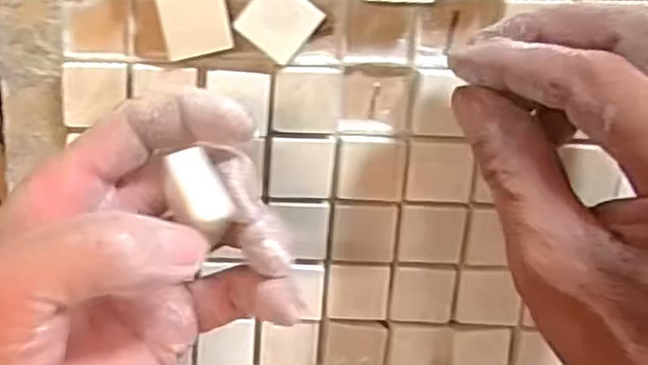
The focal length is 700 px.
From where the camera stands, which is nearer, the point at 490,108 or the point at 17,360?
the point at 17,360

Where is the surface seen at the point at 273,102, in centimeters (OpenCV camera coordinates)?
(-2.1, -3.2, 27.6)

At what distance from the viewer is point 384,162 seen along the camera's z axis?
29.3 centimetres

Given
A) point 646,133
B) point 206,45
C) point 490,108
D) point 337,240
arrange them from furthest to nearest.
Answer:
point 337,240 > point 206,45 > point 490,108 > point 646,133

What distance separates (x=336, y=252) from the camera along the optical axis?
305 mm

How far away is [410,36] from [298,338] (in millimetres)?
137

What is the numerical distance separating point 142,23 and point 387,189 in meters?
0.12

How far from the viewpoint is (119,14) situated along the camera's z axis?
0.862ft

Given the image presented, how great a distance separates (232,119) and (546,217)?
9.8 centimetres

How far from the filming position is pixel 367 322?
31.8 cm

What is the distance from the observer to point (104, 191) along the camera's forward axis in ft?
0.74

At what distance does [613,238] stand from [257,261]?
10.0cm

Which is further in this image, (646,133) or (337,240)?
(337,240)

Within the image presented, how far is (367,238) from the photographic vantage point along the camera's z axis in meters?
0.30

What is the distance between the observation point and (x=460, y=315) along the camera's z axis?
1.056 ft

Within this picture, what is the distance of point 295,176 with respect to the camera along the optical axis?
0.29 meters

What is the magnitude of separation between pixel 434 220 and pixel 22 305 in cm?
18.0

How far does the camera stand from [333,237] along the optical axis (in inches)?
11.88

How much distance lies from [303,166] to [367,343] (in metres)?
0.09

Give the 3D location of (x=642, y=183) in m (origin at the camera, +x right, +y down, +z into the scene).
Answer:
(0.082, 0.000, 0.206)

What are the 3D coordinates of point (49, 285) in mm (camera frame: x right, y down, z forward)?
(-72, 28, 175)

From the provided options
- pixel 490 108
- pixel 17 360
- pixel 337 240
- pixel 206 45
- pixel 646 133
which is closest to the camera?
pixel 17 360

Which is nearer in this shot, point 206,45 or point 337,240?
point 206,45
